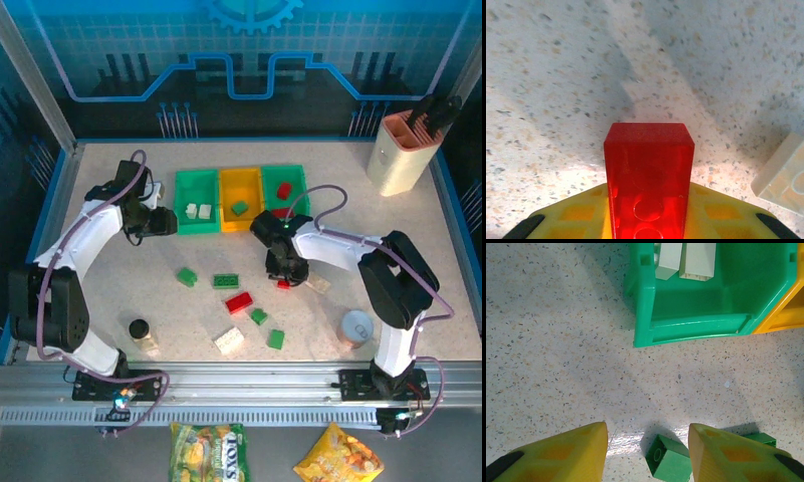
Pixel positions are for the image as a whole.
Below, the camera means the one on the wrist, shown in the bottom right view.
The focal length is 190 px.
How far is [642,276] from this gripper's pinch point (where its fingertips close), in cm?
9.1

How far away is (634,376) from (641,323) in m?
0.07

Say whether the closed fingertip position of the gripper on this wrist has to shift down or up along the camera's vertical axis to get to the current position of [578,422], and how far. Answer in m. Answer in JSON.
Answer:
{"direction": "down", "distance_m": 0.027}

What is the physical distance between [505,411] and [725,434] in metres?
0.19

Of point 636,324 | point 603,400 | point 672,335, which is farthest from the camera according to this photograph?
point 603,400

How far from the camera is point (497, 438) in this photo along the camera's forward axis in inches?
7.07

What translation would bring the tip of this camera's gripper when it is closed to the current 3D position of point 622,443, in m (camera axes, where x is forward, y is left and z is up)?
(0.117, 0.025, -0.054)

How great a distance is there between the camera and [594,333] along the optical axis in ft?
0.62

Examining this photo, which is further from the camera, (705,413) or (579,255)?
(705,413)

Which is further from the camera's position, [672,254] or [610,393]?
[610,393]

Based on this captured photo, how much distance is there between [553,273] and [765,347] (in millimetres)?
251

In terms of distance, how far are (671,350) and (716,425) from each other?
0.11 metres

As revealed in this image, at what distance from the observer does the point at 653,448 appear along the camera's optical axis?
213mm

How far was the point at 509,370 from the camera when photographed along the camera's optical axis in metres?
0.18

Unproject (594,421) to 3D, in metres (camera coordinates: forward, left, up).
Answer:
(0.199, 0.053, -0.061)

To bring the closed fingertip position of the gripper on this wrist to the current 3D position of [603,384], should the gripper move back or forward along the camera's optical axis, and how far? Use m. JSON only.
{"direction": "forward", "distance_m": 0.105}

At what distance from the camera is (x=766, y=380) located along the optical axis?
0.25 metres

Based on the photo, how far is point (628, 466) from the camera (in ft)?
0.70

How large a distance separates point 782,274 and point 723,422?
16.9cm

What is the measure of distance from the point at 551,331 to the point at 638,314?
0.09 m

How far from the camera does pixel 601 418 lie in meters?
0.20

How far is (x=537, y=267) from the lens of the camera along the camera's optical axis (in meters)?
0.17

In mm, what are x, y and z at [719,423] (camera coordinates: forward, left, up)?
(236, -91, -75)

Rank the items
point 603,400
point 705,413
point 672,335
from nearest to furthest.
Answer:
point 672,335 < point 603,400 < point 705,413

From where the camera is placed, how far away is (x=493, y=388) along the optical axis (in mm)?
175

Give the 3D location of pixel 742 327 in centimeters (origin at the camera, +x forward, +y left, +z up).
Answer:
(18.4, -9.3, 3.3)
